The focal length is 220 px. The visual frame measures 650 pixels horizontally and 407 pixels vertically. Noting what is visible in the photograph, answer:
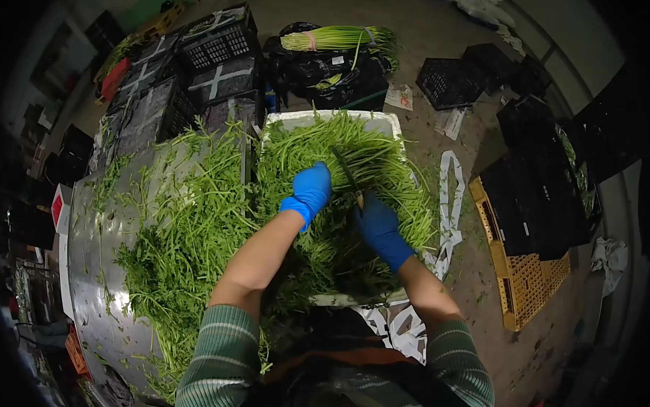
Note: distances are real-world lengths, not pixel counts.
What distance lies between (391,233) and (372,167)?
16.4cm

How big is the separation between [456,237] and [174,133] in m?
1.689

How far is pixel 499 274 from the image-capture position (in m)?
1.153

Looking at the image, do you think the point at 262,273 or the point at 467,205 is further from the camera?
the point at 467,205

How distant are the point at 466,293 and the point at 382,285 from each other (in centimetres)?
106.1

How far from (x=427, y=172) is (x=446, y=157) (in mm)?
224

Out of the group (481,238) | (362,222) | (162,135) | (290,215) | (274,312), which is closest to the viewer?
(290,215)

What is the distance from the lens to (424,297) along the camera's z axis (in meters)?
0.321

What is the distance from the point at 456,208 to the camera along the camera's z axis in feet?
4.302

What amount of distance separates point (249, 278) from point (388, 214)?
0.257 metres

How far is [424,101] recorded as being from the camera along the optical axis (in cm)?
152.7

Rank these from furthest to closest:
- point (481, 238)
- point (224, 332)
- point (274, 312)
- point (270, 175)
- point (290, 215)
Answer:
point (481, 238), point (270, 175), point (274, 312), point (290, 215), point (224, 332)

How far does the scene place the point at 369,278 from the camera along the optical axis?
57.5cm

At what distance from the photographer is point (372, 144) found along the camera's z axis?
0.483 meters

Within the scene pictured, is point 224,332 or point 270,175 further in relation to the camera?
point 270,175

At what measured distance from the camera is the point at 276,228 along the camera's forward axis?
32.1 centimetres

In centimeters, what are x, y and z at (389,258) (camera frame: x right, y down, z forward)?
(11.0, 9.4, 35.7)

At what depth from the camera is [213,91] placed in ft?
3.522

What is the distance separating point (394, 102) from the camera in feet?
5.015

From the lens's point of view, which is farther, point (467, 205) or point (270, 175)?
point (467, 205)

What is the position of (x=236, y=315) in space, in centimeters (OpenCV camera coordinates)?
(-10.5, 13.3, 22.0)

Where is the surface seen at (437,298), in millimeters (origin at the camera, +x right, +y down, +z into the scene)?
(190, 158, 308)

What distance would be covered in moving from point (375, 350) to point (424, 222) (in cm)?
37.8
